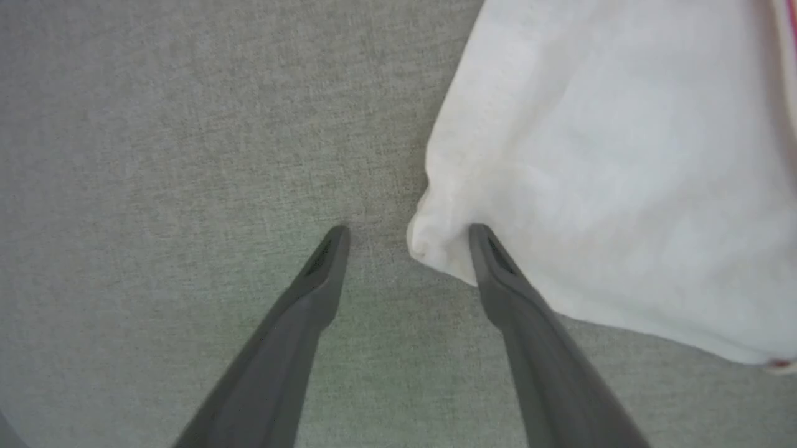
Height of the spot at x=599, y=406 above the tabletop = 5 centimetres.
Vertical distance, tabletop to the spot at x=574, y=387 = 4 centimetres.
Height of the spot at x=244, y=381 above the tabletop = 5 centimetres.
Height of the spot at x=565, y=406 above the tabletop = 5 centimetres.
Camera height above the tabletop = 10 centimetres.
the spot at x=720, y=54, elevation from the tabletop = 0 centimetres.
